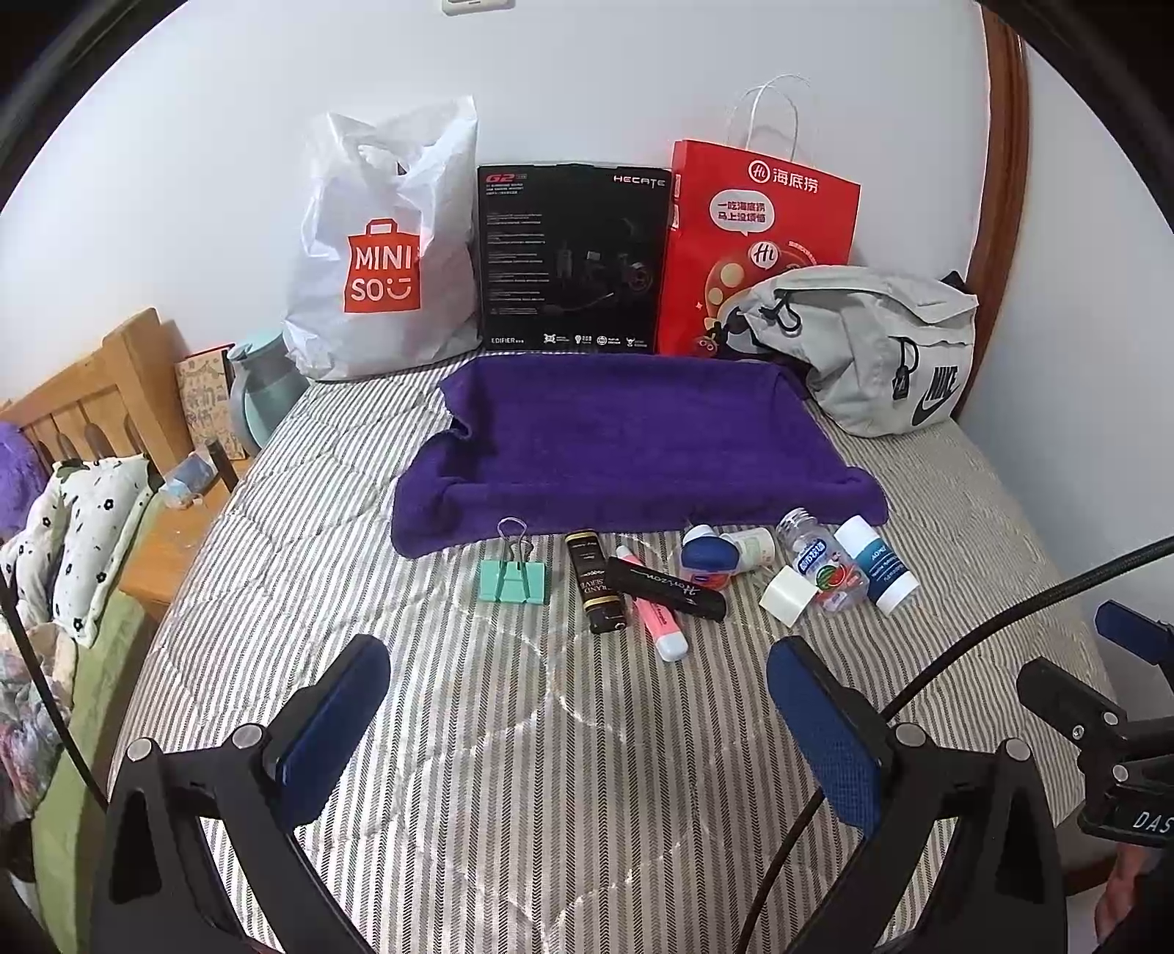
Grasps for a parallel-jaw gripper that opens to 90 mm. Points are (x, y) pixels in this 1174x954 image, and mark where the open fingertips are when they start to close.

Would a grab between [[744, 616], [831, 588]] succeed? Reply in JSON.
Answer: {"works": false, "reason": "blocked"}

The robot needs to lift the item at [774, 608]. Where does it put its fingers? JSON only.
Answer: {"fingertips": [[752, 585], [815, 622]]}

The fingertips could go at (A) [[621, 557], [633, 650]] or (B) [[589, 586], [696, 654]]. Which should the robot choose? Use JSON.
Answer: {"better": "A", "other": "blocked"}

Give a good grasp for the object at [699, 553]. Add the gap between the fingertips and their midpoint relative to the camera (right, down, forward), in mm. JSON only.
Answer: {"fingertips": [[669, 553], [742, 597]], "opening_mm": 58, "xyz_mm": [83, 44, 287]}

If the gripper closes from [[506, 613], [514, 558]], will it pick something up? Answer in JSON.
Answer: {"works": true}

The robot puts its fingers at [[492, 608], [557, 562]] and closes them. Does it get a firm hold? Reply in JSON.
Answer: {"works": false, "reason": "slips"}

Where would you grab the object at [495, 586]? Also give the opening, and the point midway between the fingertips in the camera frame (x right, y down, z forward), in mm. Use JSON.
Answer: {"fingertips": [[511, 551], [517, 620]], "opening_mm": 55, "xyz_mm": [-43, 48, 284]}

